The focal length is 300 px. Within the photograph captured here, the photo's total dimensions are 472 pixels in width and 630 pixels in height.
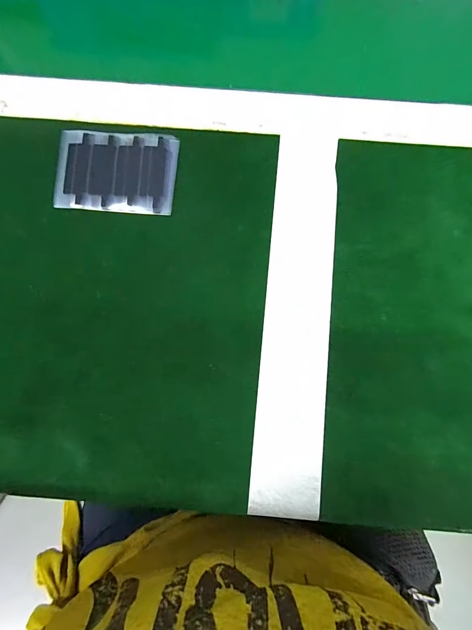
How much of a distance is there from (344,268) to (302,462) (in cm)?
15.0

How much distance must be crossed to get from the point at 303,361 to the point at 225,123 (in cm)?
21.2

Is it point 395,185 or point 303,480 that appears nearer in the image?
point 303,480

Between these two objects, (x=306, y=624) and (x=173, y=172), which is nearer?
(x=306, y=624)

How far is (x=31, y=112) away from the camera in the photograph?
26.0 centimetres

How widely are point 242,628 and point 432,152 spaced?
363 millimetres

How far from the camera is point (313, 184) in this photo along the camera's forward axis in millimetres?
253

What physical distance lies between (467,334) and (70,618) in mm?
345

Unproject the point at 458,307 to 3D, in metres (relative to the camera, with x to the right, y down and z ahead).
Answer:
(0.179, -0.006, 0.244)

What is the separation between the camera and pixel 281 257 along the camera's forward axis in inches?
9.59

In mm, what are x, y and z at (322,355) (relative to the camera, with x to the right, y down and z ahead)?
(66, 31, 231)

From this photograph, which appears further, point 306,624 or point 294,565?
point 294,565

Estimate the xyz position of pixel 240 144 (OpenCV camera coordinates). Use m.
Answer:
(0.004, -0.146, 0.259)

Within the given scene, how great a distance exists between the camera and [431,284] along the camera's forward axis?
0.244 meters

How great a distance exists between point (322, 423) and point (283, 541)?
0.117 metres

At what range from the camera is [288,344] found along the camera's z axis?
0.766ft

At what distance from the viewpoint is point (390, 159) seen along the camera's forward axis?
0.257 m

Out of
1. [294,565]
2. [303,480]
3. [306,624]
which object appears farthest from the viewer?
[294,565]

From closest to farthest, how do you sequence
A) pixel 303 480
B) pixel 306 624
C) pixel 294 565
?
pixel 306 624 < pixel 303 480 < pixel 294 565

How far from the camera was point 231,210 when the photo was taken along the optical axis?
0.251 meters

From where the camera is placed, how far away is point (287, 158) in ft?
0.841

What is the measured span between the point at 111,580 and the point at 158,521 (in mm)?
92

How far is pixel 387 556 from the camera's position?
27.0cm
